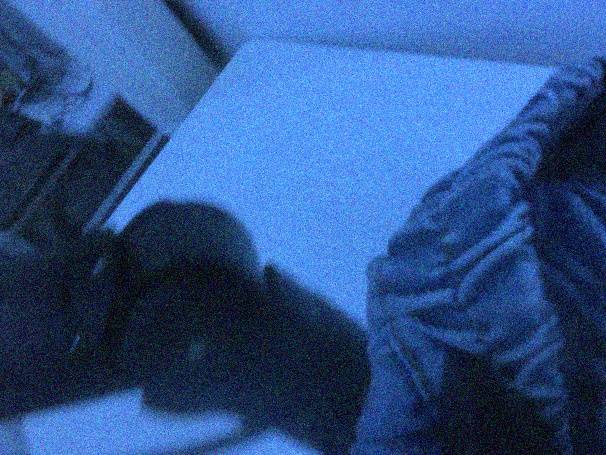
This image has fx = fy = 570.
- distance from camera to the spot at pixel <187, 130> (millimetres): 812
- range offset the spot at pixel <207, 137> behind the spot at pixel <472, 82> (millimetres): 262
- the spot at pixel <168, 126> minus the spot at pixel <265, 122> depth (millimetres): 283
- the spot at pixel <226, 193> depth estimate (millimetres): 667
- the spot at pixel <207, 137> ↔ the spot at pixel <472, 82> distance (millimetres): 377
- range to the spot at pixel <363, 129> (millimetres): 565
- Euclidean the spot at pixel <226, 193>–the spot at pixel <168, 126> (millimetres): 360
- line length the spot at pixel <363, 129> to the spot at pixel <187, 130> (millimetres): 333
